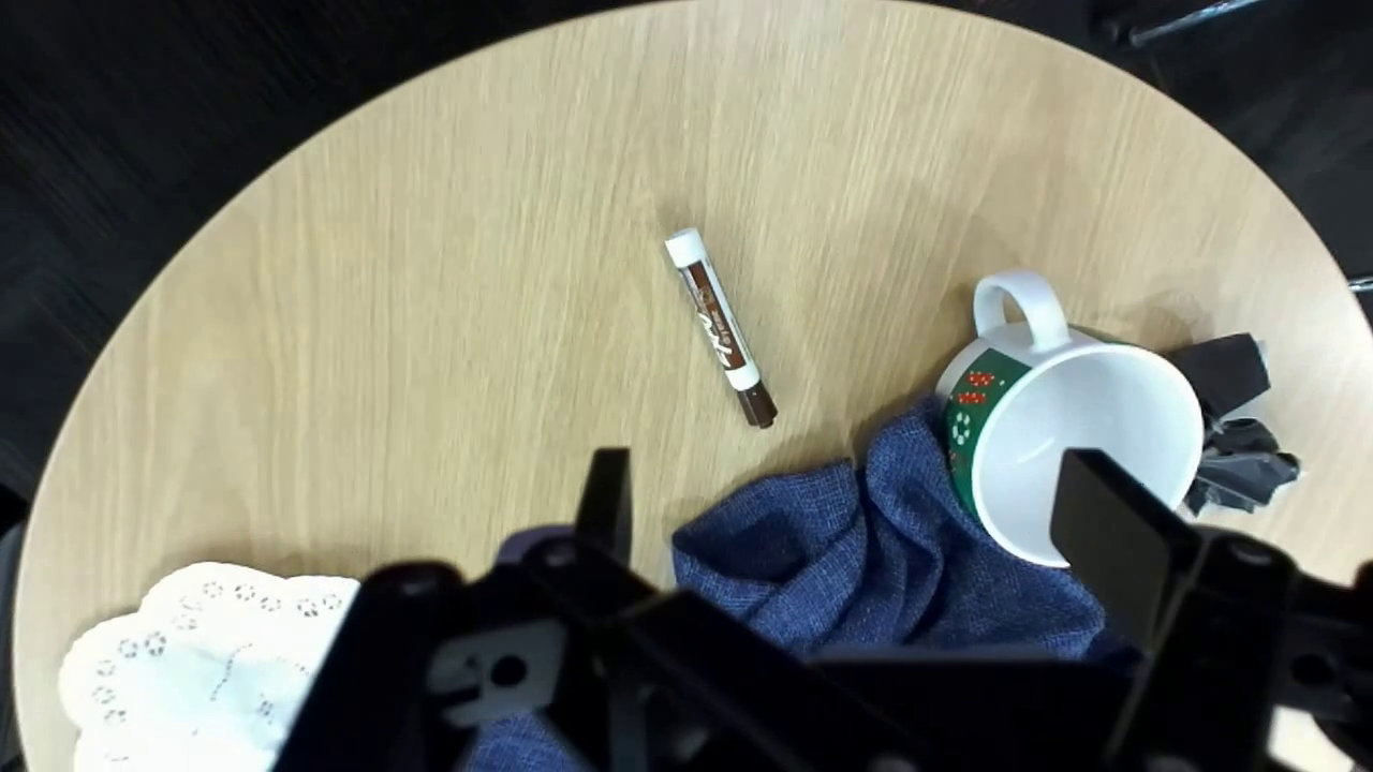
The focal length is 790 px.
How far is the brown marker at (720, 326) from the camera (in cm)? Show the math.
True size ≈ 11.8 cm
Opposite edges: (679, 233), (765, 428)
Size in pixels = √((765 - 679)² + (428 - 233)²) = 213 px
Distance from the camera = focal length × true size / size in pixels = 790 × 11.8 / 213 = 43.8 cm
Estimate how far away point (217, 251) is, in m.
0.387
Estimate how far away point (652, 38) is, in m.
0.382
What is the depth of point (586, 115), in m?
0.389
